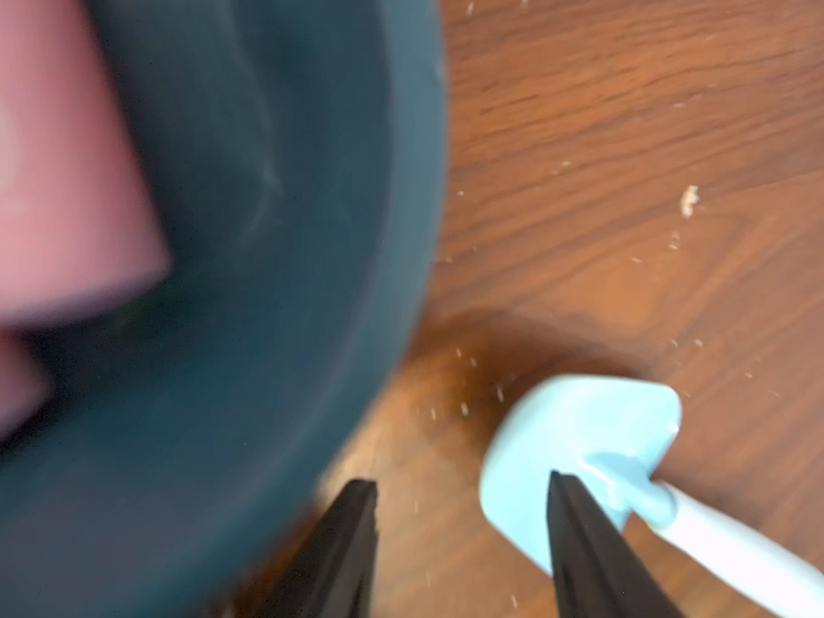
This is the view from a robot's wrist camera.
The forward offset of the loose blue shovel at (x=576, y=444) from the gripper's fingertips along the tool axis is 2.6 centimetres.
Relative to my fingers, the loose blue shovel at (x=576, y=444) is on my right.
